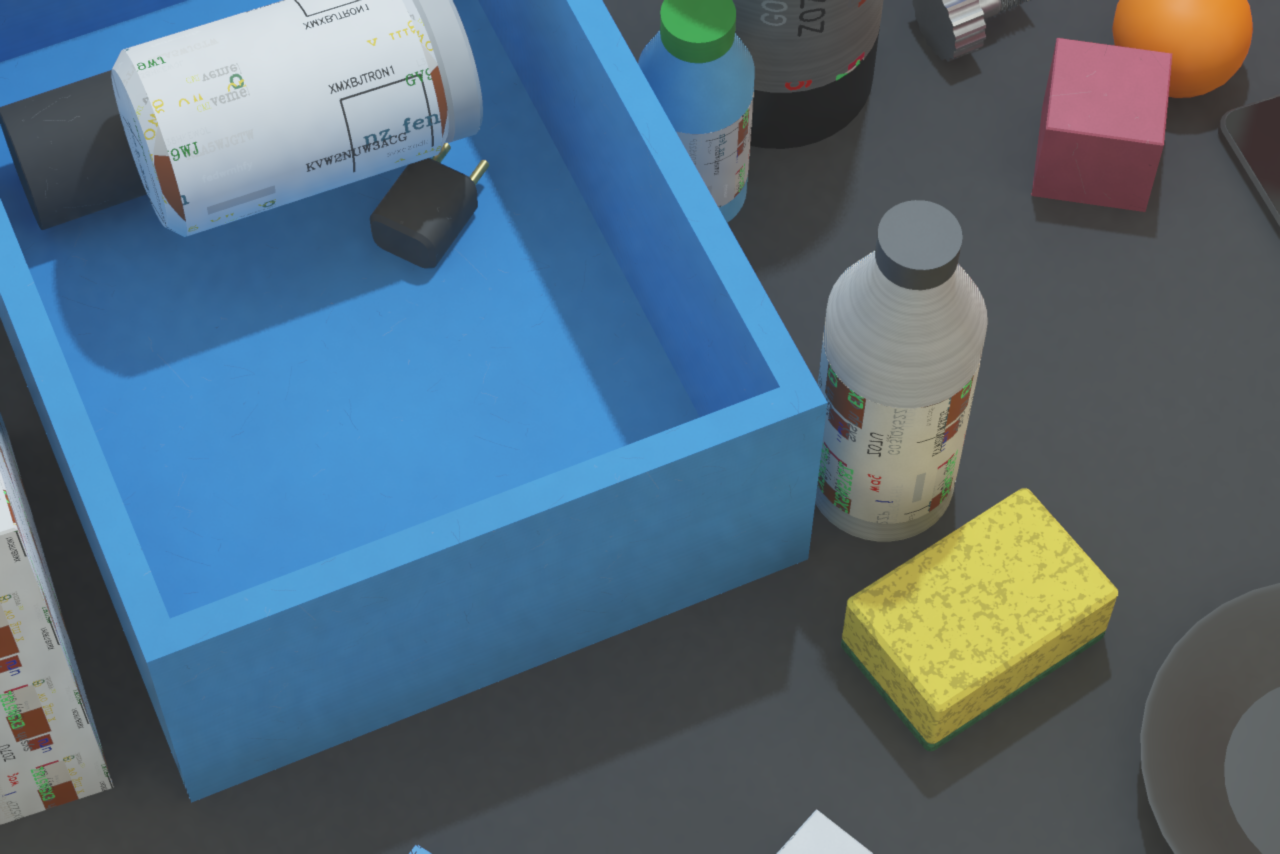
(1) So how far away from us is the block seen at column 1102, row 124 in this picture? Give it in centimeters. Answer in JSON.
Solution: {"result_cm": 118.6}
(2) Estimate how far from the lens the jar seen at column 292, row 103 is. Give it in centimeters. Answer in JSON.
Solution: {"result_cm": 111.7}
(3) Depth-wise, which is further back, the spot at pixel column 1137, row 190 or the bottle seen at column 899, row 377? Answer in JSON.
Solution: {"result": "spot at pixel column 1137, row 190"}
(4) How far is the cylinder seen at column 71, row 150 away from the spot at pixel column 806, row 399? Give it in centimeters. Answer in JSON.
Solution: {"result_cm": 34.2}
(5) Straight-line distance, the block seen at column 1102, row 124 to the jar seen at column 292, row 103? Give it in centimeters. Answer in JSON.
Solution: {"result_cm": 33.7}
